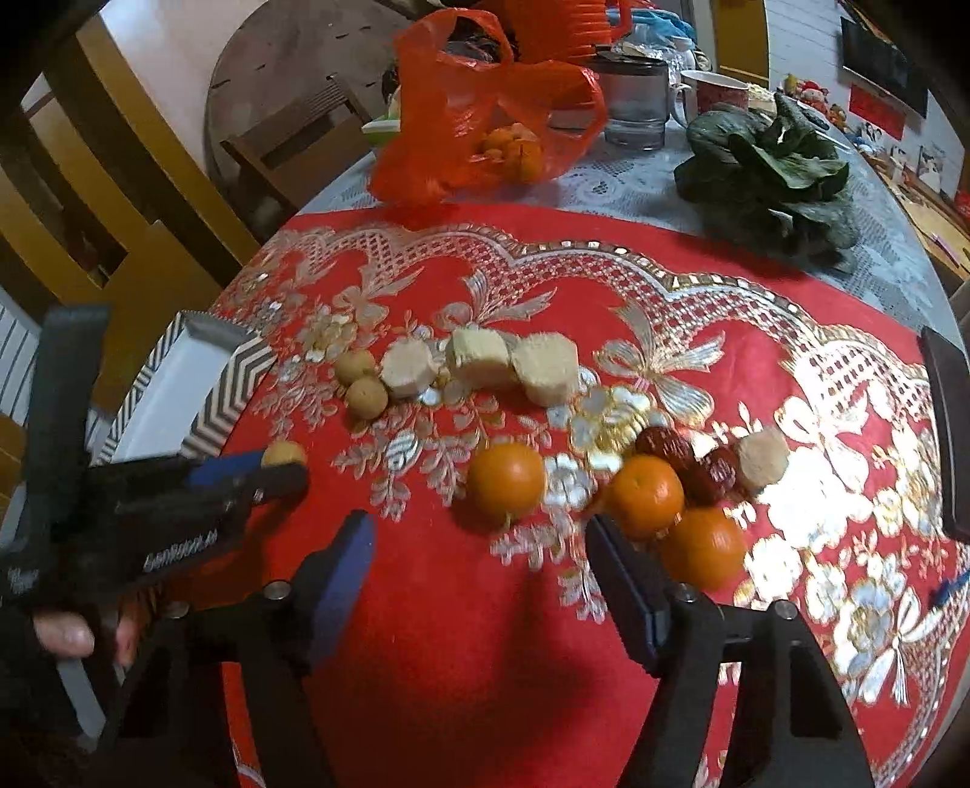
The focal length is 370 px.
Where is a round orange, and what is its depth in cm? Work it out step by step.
Location: (507, 474)
Edges: (471, 499), (542, 463)
Size in pixels = √((542 − 471)² + (499 − 463)²) = 80 px
Actual size ≈ 3.2 cm
Depth = focal length × actual size ÷ size in pixels = 370 × 3.2 ÷ 80 = 14.8 cm
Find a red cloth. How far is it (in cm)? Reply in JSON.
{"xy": [466, 671], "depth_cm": 13.5}
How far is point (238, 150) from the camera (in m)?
0.513
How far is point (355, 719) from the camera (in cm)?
13.2
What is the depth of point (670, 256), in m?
0.210
